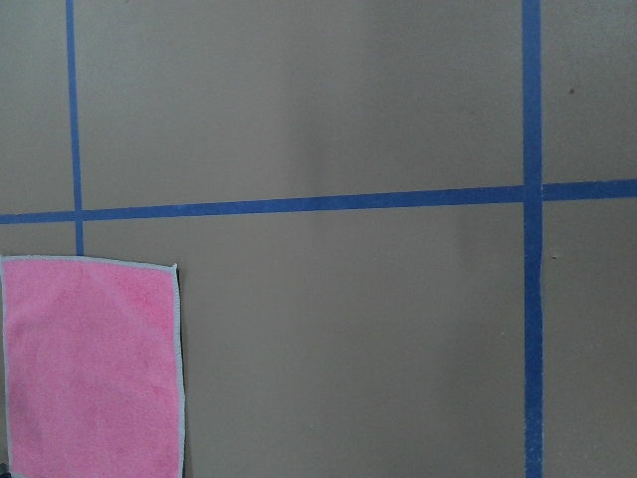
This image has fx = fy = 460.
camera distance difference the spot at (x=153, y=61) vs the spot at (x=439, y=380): 9 cm
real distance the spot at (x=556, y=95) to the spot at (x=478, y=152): 5 cm
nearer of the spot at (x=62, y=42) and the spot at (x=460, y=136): the spot at (x=460, y=136)
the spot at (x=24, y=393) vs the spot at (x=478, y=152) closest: the spot at (x=478, y=152)
